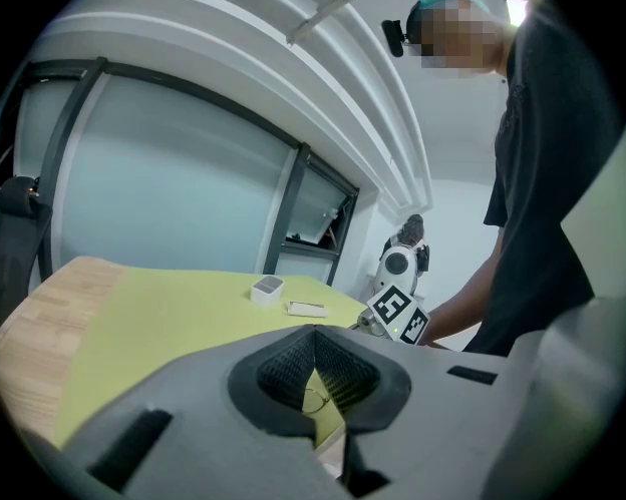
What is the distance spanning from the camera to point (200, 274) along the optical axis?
0.600m

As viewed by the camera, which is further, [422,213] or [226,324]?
[422,213]

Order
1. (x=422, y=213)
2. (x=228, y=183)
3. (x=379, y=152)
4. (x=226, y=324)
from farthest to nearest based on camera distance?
(x=422, y=213)
(x=379, y=152)
(x=228, y=183)
(x=226, y=324)

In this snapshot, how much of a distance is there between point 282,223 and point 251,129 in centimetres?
76.0

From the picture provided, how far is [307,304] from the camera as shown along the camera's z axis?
57.4cm

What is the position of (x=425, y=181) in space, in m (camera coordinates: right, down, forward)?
(1.245, -0.755, 1.363)

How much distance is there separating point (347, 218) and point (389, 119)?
1144mm

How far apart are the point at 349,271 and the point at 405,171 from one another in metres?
1.268

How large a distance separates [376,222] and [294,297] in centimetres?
147.6

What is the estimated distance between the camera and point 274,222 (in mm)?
1205

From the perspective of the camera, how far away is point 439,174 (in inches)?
72.57

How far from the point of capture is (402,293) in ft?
0.692

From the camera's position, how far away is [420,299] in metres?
1.502

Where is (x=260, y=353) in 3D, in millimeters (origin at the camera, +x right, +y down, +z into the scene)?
(-26, 51, 63)

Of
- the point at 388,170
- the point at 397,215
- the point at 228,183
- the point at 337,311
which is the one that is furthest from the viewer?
the point at 397,215

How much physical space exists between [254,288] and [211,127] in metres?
1.055

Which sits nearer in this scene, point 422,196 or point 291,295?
point 291,295

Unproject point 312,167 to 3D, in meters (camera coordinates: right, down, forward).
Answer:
(-0.004, -0.769, 1.310)

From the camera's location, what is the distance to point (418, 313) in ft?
0.608

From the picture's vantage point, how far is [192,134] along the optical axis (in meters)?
0.654

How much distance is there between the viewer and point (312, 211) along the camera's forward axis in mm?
1664

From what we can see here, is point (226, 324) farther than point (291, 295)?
No

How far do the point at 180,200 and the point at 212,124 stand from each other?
1.778 feet
